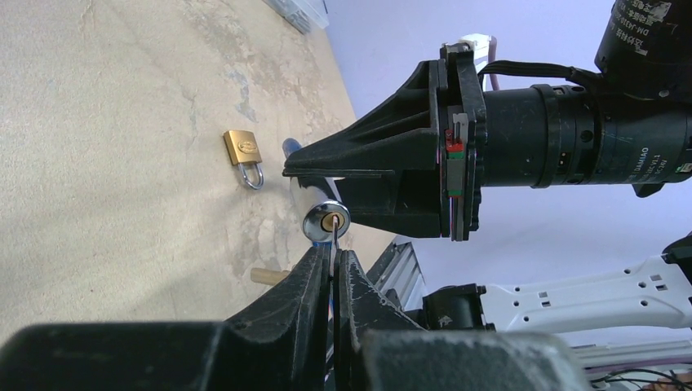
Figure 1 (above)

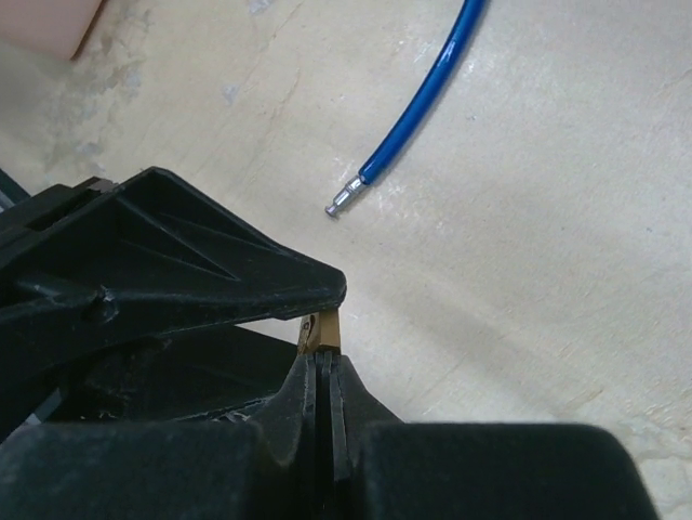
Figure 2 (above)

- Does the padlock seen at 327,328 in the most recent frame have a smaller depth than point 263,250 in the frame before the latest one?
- yes
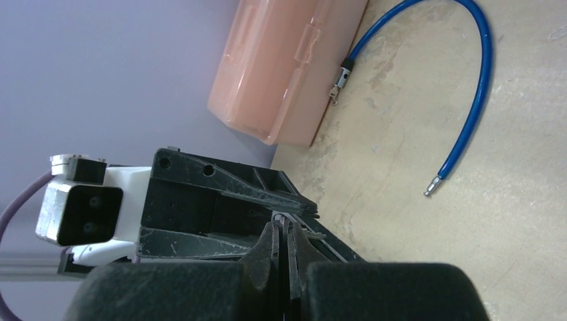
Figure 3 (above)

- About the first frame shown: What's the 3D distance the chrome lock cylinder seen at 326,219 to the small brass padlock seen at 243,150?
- roughly 7 inches
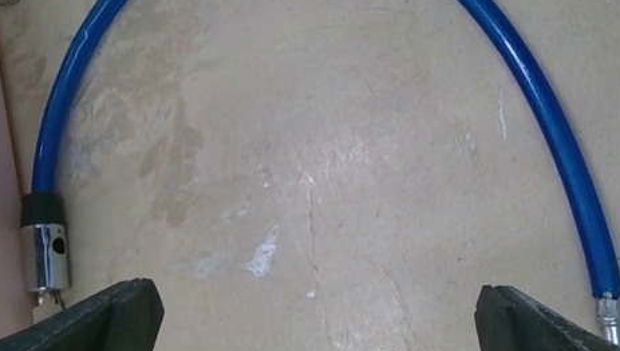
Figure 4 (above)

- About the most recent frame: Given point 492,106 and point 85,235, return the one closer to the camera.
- point 492,106
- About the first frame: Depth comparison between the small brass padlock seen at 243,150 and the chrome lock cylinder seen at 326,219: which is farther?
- the small brass padlock
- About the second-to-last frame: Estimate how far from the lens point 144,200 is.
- roughly 8 inches
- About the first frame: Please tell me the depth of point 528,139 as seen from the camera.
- roughly 7 inches
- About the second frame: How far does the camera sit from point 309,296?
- roughly 6 inches
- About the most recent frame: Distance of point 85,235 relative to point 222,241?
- roughly 4 inches
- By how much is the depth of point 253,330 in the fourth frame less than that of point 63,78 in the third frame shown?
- 11 inches
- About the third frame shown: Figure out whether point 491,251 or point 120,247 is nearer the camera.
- point 491,251
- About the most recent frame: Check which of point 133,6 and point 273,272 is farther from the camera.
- point 133,6
